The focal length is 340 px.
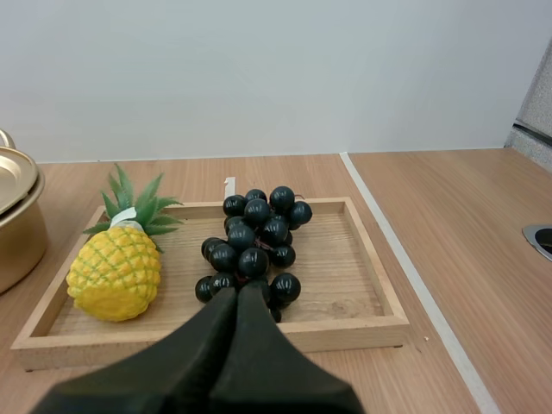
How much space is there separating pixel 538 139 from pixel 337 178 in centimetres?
29.8

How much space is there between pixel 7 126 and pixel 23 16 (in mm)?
141

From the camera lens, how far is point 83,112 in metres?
0.424

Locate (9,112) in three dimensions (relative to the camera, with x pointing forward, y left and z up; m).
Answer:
(0.415, 0.338, 0.123)

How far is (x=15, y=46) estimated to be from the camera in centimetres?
37.4

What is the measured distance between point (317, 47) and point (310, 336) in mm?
338

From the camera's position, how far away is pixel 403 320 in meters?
0.226

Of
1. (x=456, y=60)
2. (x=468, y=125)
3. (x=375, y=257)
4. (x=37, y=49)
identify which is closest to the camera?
(x=375, y=257)

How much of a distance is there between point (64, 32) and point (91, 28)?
3.1cm

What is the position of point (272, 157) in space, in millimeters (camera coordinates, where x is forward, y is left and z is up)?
(479, 9, 76)

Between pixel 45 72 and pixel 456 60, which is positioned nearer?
pixel 45 72

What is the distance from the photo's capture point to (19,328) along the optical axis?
9.70 inches

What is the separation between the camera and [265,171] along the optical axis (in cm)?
44.8

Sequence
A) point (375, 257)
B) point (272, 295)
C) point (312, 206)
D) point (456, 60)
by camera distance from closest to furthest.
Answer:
point (272, 295)
point (375, 257)
point (312, 206)
point (456, 60)

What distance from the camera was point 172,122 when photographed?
1.454 ft

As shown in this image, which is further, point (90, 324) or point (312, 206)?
point (312, 206)

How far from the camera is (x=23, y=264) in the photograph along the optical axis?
0.277m

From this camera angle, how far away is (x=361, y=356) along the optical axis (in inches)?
9.00

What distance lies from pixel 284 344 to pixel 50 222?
0.369 m

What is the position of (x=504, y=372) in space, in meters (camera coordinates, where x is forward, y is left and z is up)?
(0.220, -0.151, -0.107)

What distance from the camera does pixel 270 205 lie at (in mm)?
285

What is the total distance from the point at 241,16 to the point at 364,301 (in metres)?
0.334

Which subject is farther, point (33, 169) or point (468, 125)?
point (468, 125)
